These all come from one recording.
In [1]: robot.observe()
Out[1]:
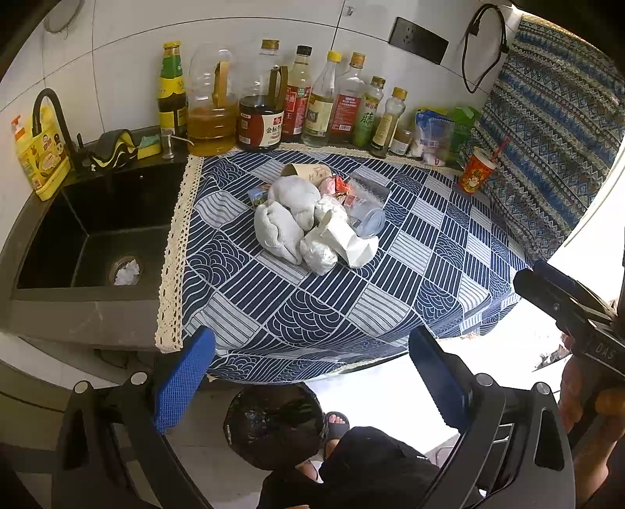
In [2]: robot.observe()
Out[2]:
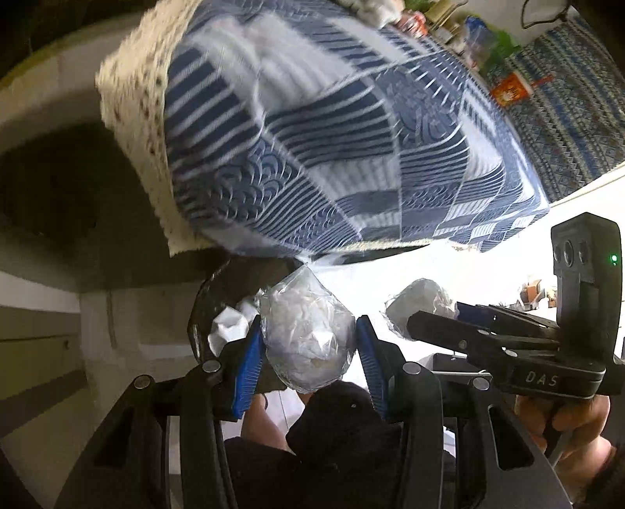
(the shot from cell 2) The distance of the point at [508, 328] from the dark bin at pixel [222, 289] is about 42 cm.
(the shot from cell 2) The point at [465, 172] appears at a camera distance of 19 cm.
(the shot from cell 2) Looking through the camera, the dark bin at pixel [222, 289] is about 41 cm away.
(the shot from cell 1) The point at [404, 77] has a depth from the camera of 47 cm.
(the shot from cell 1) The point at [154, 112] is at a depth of 42 cm.
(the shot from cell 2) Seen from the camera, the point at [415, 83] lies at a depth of 14 cm.
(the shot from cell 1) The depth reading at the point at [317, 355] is 40 cm.
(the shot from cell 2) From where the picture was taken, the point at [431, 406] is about 6 cm away.
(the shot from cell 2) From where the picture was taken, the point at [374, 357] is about 9 cm away.
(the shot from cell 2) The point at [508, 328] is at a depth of 14 cm.
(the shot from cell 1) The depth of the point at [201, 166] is 43 cm.
